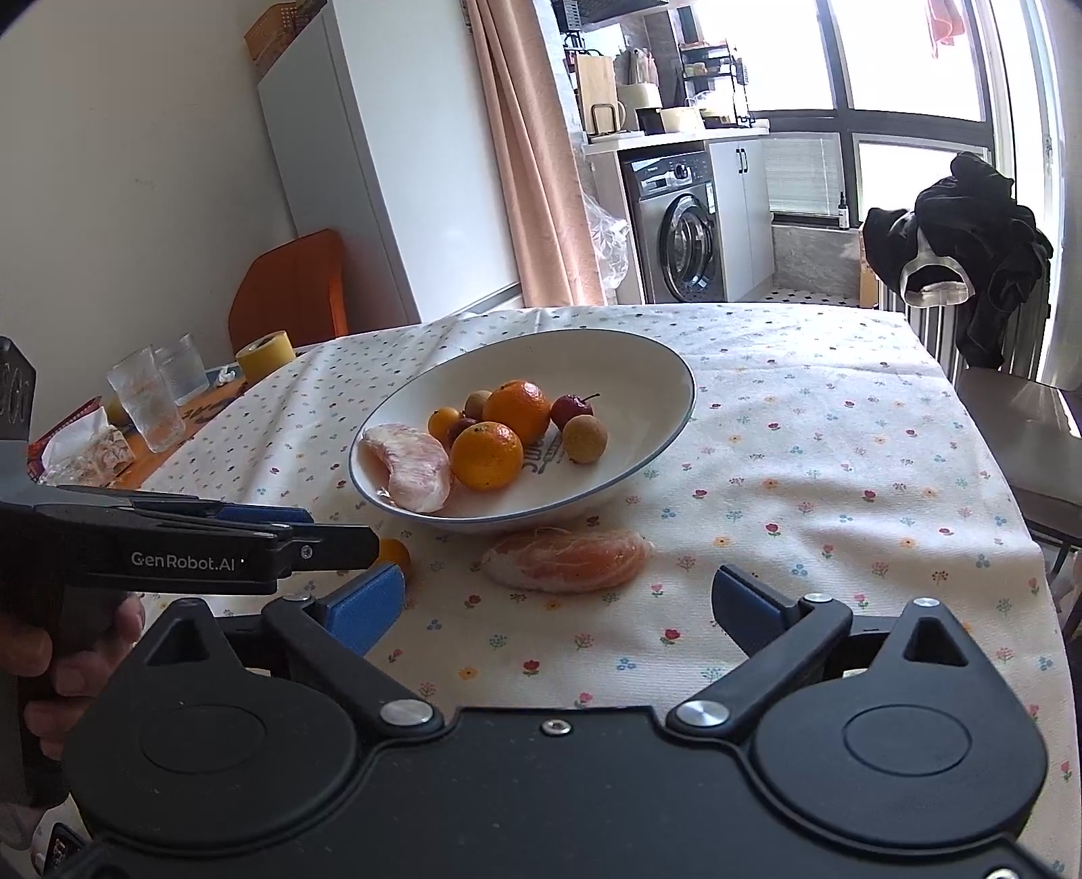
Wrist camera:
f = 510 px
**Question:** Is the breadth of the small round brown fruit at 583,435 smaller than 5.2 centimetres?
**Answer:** Yep

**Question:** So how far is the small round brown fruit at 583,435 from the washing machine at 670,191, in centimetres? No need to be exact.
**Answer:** 170

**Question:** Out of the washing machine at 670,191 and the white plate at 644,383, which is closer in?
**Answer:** white plate

